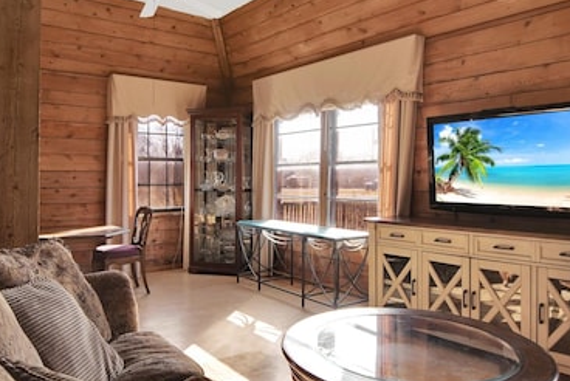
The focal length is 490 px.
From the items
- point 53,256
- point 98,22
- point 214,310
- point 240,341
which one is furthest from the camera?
point 98,22

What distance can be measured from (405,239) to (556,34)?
175cm

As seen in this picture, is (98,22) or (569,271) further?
(98,22)

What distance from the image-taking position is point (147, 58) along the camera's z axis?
591cm

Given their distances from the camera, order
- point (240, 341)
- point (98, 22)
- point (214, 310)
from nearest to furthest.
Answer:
1. point (240, 341)
2. point (214, 310)
3. point (98, 22)

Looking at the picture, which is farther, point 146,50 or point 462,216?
point 146,50

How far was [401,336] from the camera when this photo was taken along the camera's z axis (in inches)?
84.4

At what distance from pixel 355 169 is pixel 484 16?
6.19 ft

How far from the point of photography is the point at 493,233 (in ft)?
10.4

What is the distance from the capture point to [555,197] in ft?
10.5

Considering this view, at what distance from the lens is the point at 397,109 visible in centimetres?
432

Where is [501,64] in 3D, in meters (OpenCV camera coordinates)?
(1.61, -0.94, 3.68)

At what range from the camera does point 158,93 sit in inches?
237

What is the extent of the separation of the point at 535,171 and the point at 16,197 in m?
3.15

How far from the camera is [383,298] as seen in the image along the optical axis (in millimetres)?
3828

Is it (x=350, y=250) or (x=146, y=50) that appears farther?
(x=146, y=50)

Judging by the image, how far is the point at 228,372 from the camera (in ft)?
9.80

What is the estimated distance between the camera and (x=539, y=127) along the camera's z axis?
3236mm

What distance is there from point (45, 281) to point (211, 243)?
425 cm

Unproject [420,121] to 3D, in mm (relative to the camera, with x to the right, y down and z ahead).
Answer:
(1171, -594, 4256)

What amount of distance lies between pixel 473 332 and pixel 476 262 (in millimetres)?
1210

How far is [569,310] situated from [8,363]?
2.90 m

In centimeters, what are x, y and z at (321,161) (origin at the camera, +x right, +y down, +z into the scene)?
(39, -31, 532)
